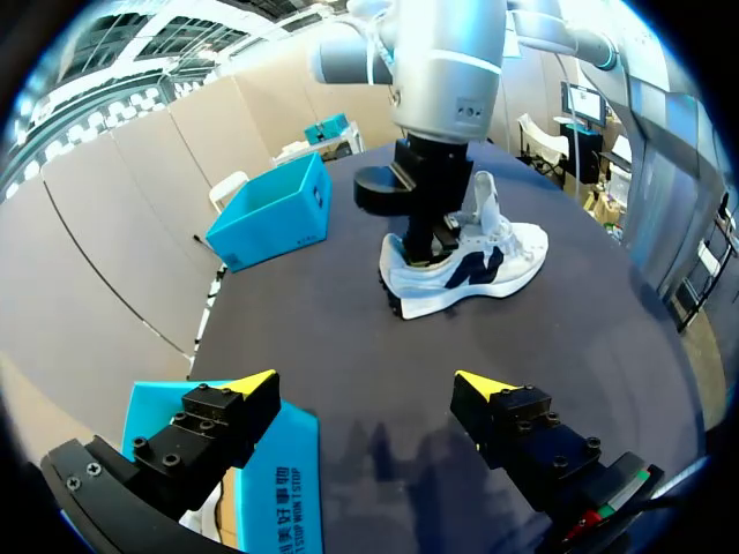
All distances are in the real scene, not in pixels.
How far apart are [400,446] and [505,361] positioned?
0.559 feet

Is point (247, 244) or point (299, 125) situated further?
point (299, 125)

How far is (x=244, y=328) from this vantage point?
0.46m

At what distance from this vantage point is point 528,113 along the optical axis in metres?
1.57

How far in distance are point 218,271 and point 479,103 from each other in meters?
2.48

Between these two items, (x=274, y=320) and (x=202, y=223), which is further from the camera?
(x=202, y=223)

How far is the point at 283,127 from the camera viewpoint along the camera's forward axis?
210.5 cm

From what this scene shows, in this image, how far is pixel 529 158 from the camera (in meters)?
1.60

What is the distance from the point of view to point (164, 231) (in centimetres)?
140.0

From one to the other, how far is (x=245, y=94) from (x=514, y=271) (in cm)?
291.0

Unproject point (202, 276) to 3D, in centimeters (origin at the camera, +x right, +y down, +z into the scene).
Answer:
(-145.9, -5.9, 181.6)

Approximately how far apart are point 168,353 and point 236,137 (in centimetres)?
218.3

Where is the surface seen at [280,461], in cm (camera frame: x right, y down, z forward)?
(-8.8, 18.0, 18.7)

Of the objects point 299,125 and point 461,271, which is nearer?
point 461,271

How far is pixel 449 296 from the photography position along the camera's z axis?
0.34 m

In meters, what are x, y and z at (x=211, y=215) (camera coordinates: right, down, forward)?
(-1.581, -0.690, 2.059)

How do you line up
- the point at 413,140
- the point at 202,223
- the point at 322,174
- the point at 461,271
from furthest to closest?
the point at 202,223, the point at 322,174, the point at 461,271, the point at 413,140

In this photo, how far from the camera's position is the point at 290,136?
218.7cm

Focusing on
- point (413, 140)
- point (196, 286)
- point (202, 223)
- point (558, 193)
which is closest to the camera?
point (413, 140)

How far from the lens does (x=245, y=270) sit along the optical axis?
61.1cm

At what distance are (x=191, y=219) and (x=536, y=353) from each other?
2446 mm

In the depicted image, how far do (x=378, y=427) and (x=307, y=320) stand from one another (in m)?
0.23

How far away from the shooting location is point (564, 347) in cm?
24.7
